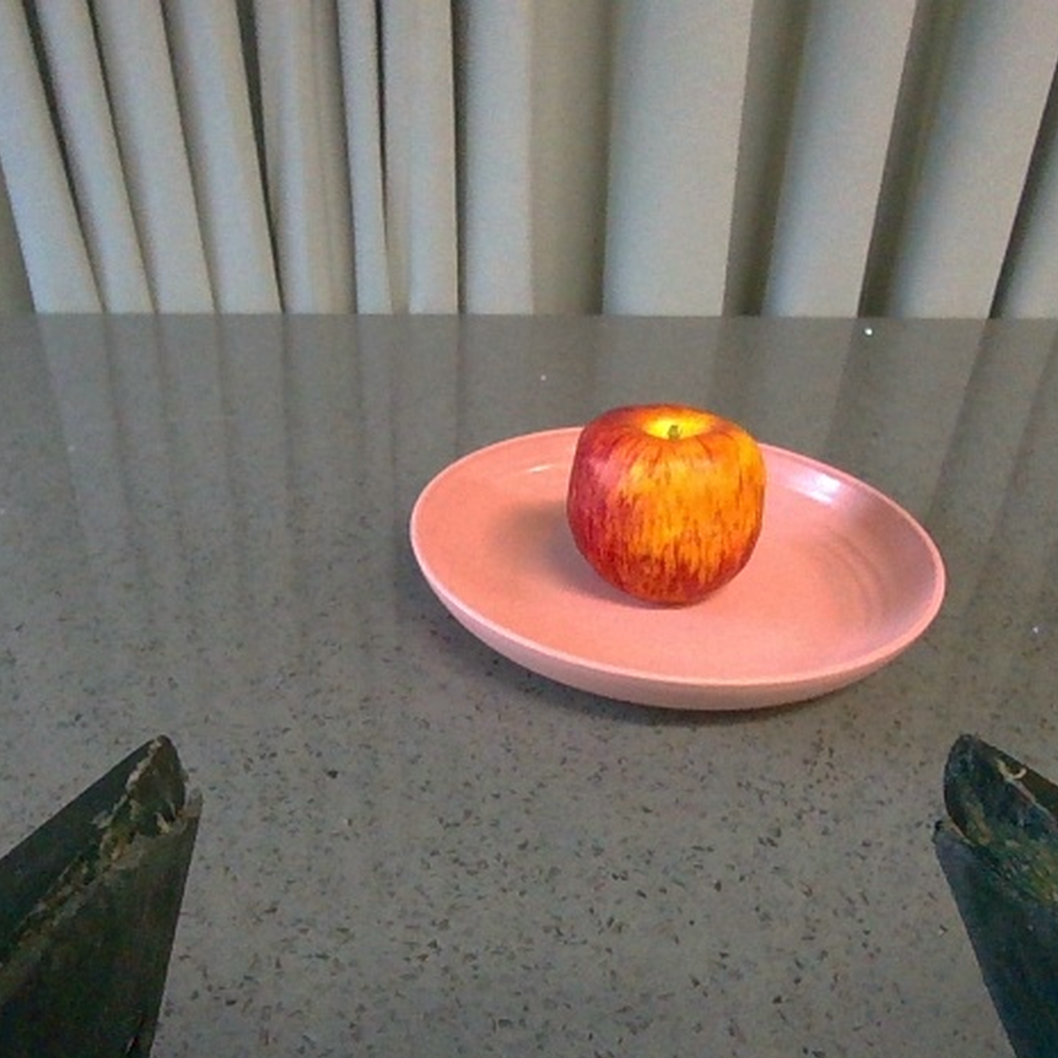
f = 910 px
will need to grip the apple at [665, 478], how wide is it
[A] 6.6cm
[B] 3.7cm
A
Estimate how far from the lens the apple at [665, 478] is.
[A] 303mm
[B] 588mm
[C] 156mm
A
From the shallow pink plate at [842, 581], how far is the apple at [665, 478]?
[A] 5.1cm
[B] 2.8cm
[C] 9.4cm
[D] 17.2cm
C
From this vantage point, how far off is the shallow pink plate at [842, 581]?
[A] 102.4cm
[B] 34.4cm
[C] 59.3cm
B
